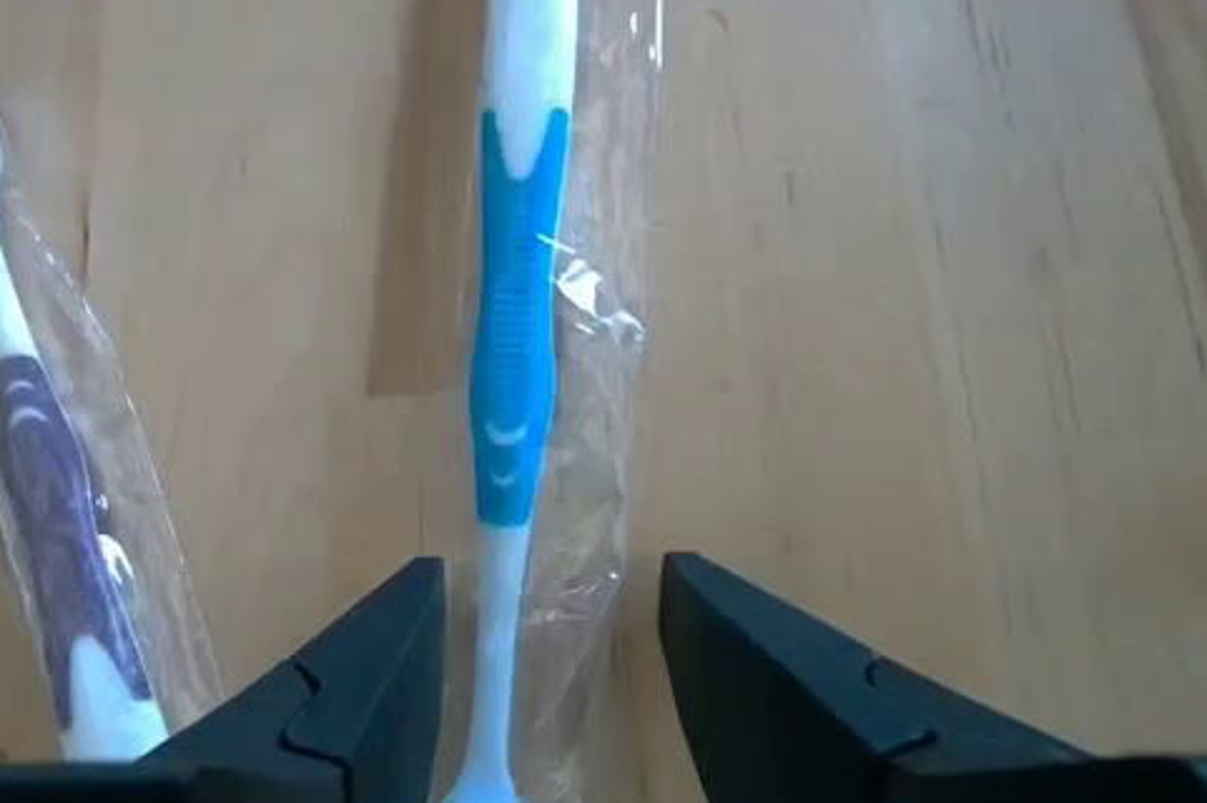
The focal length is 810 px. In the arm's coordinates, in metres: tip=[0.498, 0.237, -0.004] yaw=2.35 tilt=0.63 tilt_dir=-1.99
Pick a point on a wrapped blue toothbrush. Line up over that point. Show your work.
Wrapped blue toothbrush: at (515, 370)
Going straight down, the gripper lands at: (570, 579)
Error right in the image: about -0.004 m
Error up in the image: about 0.025 m
Image right, in the arm's axes = (cos(yaw), sin(yaw)) = (cos(2.35), sin(2.35)) = (-0.703, 0.711)
Image up, in the arm's axes = (-sin(yaw), cos(yaw)) = (-0.711, -0.703)
Move = error right * image right + error up * image up = -0.004 * (-0.703, 0.711) + 0.025 * (-0.711, -0.703) = (-0.015, -0.020) m
Goal = tip + move = (0.498, 0.237) + (-0.015, -0.020) = (0.483, 0.217) m
Distance to move = sqrt((-0.015)^2 + (-0.020)^2) = 0.025 m
Lined up before moving (within 0.02 m)? 0.025 >= 0.02, so no
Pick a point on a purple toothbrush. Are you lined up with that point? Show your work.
Purple toothbrush: at (23, 470)
Going straight down, the gripper lands at: (570, 579)
Error right in the image: about -0.077 m
Error up in the image: about 0.016 m
Image right, in the arm's axes = (cos(yaw), sin(yaw)) = (cos(2.35), sin(2.35)) = (-0.703, 0.711)
Image up, in the arm's axes = (-sin(yaw), cos(yaw)) = (-0.711, -0.703)
Move = error right * image right + error up * image up = -0.077 * (-0.703, 0.711) + 0.016 * (-0.711, -0.703) = (0.043, -0.066) m
Goal = tip + move = (0.498, 0.237) + (0.043, -0.066) = (0.541, 0.171) m
Distance to move = sqrt(0.043^2 + (-0.066)^2) = 0.079 m
Lined up (within 0.02 m)? 0.079 >= 0.02, so no
